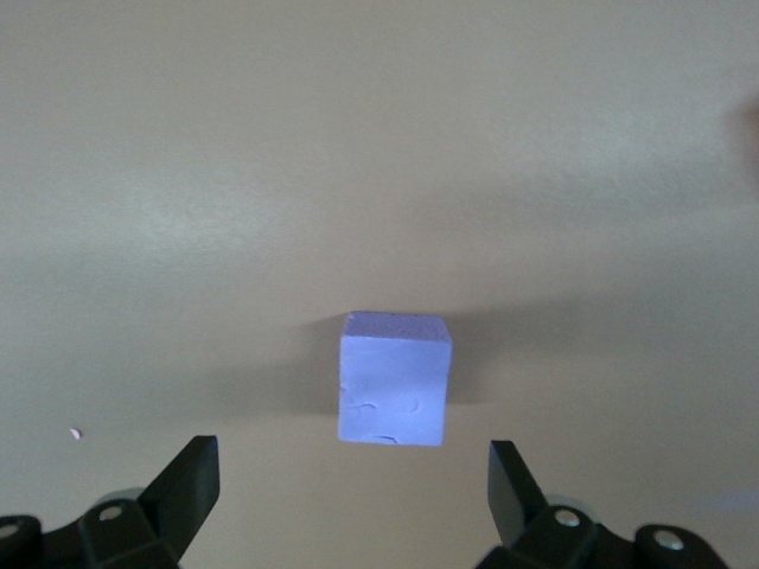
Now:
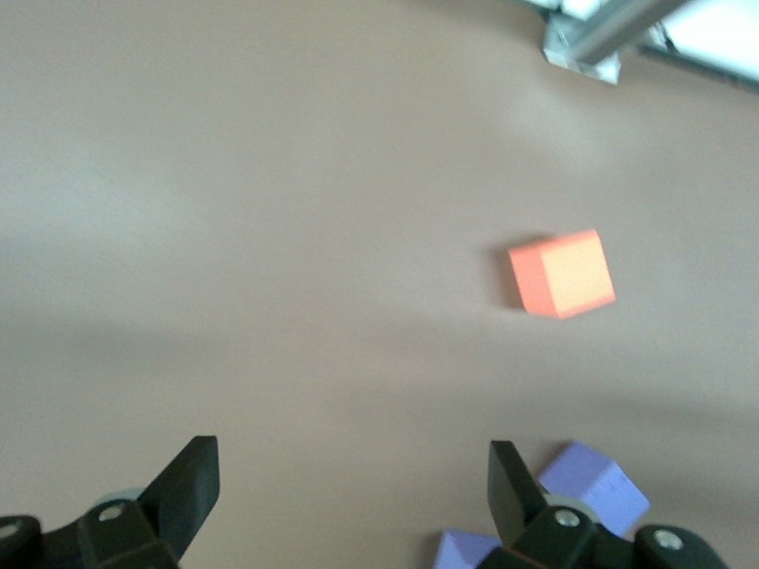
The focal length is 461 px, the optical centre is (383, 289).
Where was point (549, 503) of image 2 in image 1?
on the gripper
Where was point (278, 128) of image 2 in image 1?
[364, 49]
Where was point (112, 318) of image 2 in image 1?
[249, 381]
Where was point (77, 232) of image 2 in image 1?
[171, 292]
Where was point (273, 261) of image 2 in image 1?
[420, 243]
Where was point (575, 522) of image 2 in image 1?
on the gripper
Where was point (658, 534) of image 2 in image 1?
on the gripper
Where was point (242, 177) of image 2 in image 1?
[340, 141]
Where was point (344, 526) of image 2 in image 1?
hidden
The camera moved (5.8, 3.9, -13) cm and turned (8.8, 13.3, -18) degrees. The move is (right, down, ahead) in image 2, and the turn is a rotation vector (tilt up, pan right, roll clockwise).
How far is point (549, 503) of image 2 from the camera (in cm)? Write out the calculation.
Same point in image 1: it moves with the camera, so can't triangulate
Depth ~ 11.4 cm
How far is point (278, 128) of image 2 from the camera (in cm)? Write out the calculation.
Same point in image 1: (364, 49)
Lens distortion: small
With the camera's turn undone = (364, 49) rotated by (-8.8, -13.3, 18) degrees = (323, 118)
Parallax in x = 323 - 278 = 45 px
Pixels from centre = 323 - 383 = -60 px
Depth = (focal length * move right - pixels from centre * move ahead) / parallax = (461 * 5.8 - (-60) * (-13)) / 45 = (2673.8 - 780) / 45 = 1893.8 / 45 = 42.1 cm
